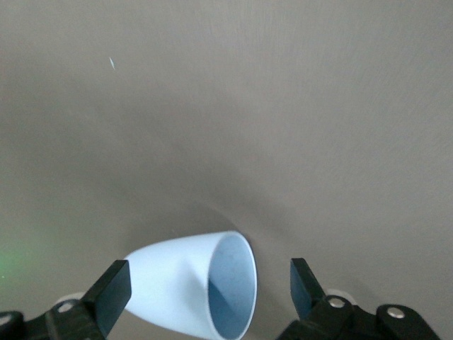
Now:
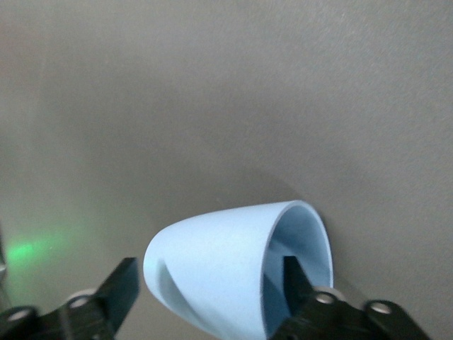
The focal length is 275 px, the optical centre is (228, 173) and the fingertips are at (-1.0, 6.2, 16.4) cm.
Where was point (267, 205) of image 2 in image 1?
[210, 234]
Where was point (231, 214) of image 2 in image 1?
[183, 242]
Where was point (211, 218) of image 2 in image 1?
[168, 244]
